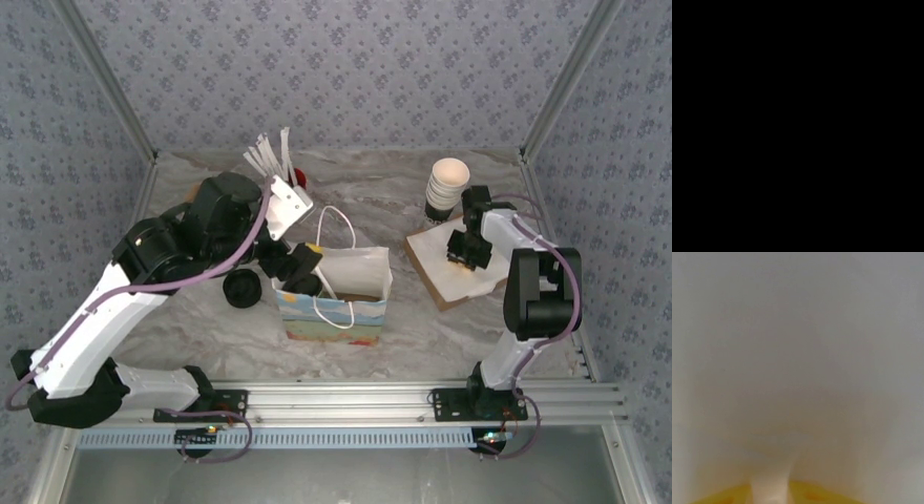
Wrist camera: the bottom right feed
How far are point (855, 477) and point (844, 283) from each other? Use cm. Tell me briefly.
The segment joining point (855, 477) and point (844, 283) has a length of 6 cm.
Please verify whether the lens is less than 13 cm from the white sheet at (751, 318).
Yes.
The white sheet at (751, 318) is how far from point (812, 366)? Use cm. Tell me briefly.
Straight-line distance, point (812, 366) to the white sheet at (751, 318): 2 cm.
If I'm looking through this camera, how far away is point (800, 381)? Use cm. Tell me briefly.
Seen from the camera, point (800, 381) lies at a depth of 8 cm.
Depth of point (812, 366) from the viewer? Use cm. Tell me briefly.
The depth of point (812, 366) is 8 cm.
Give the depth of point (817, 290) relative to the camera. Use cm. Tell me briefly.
Point (817, 290) is at a depth of 7 cm.
